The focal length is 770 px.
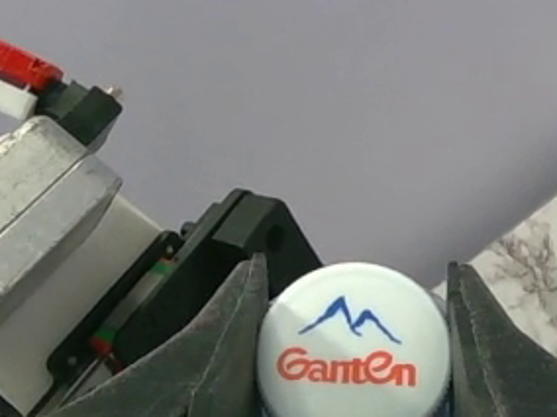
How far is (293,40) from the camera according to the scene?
2.298 ft

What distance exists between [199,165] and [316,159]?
114mm

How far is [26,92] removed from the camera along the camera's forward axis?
0.594 ft

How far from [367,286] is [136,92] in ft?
1.93

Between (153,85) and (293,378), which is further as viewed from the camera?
(153,85)

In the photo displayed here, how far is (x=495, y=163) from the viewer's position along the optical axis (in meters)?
0.82

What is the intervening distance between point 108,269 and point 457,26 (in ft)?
1.99

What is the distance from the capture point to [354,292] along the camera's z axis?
4.75 inches

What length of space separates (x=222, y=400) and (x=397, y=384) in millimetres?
28

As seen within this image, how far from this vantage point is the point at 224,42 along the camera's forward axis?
68.4cm

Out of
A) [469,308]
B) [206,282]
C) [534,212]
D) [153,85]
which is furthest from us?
[534,212]

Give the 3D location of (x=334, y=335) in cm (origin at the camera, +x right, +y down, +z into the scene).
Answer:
(0.9, 1.9, 11.8)

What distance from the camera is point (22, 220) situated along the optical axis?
0.17 meters

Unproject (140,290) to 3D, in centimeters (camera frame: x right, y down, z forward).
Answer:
(-3.6, 2.2, 21.3)

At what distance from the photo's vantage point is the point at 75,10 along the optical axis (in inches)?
25.22

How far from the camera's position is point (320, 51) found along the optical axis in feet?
2.34

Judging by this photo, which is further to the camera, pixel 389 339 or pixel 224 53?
pixel 224 53

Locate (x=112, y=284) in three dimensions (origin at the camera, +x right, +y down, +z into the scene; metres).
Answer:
(-0.043, 0.020, 0.213)

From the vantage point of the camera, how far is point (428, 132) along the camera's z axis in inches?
30.70

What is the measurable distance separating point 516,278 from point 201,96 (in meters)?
0.36

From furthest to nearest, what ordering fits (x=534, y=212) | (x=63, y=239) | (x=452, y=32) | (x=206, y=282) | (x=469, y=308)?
(x=534, y=212), (x=452, y=32), (x=206, y=282), (x=63, y=239), (x=469, y=308)

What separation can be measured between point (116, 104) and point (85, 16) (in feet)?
1.60
